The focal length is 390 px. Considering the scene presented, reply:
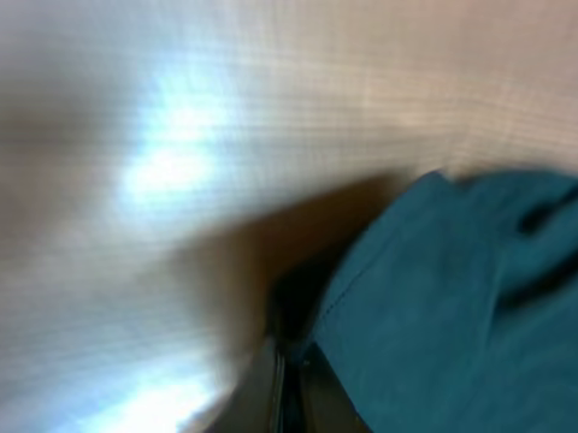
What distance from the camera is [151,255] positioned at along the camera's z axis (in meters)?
0.15

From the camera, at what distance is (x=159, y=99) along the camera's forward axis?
146 mm

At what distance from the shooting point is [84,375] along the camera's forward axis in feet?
0.50

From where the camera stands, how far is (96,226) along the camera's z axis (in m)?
0.14

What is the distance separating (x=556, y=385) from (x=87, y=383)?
31.9 centimetres

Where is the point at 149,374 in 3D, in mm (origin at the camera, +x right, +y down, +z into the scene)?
(-58, 66, 162)

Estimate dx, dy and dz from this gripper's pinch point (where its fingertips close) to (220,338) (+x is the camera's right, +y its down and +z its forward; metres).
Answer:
(-0.030, 0.020, 0.078)

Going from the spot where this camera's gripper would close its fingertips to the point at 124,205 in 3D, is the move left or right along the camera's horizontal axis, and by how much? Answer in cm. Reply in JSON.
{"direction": "left", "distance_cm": 6.2}

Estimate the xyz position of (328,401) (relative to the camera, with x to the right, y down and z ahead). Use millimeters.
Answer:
(6, 30, 63)

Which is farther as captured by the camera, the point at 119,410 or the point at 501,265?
the point at 501,265

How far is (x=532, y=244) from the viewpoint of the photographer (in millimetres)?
245

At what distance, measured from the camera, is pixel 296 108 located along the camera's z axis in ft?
0.56

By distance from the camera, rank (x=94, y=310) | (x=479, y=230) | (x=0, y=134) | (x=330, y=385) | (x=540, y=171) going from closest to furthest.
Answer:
(x=330, y=385) → (x=0, y=134) → (x=94, y=310) → (x=479, y=230) → (x=540, y=171)

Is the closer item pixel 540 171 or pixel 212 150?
pixel 212 150

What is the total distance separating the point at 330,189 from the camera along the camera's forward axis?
0.603ft

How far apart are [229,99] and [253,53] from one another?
2.1cm

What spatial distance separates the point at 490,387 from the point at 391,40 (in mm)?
224

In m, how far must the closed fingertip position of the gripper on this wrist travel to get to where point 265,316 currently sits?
0.09

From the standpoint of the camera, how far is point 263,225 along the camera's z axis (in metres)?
0.17

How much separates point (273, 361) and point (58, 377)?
4.48 inches

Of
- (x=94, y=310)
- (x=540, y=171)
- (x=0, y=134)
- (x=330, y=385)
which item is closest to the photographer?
(x=330, y=385)

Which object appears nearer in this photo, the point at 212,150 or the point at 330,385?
the point at 330,385

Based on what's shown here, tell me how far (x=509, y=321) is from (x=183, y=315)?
20.4 cm

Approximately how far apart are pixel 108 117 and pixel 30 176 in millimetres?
33

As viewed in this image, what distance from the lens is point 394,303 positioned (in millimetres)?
201

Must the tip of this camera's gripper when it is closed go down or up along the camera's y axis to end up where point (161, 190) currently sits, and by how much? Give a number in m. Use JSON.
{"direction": "up", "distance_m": 0.044}

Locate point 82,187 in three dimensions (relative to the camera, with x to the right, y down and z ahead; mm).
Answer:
(-74, -11, 140)
